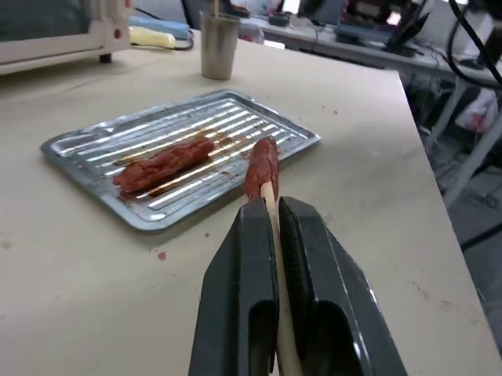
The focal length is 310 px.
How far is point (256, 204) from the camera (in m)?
0.090
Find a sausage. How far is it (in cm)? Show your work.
Location: (261, 165)
Edges: (247, 167), (279, 168)
Apparent span = sqrt((279 - 247)^2 + (168 - 167)^2) = 32 px
Physical span ≈ 1.4 cm
Depth = focal length * physical span / apparent span = 310 * 1.4 / 32 = 13.6 cm
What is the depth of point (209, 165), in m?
0.255
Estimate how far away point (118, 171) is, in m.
0.229
